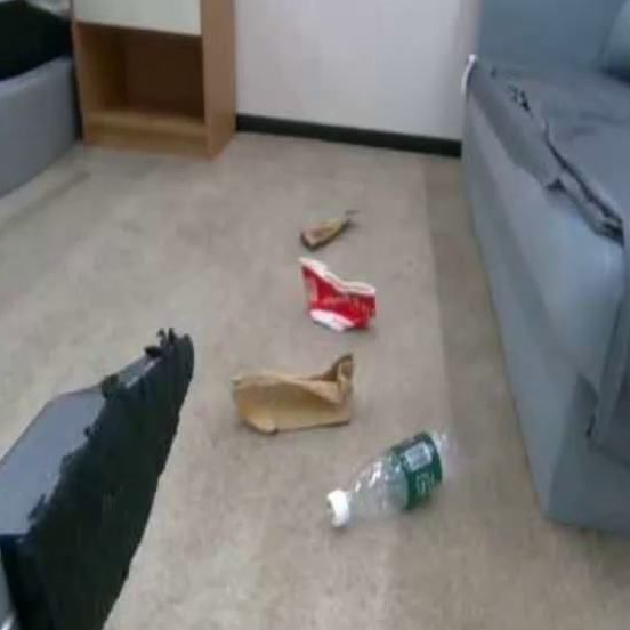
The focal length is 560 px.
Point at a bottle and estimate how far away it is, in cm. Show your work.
Location: (389, 477)
Endpoints: (329, 514), (444, 456)
Size in the image = √((444 - 329)² + (514 - 456)²) = 129 px
Physical size ≈ 15.9 cm
Depth = focal length · physical size / size in the image = 560 · 15.9 / 129 = 69.0 cm
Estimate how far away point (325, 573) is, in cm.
65.3
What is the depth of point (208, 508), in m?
0.704
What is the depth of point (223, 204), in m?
1.475
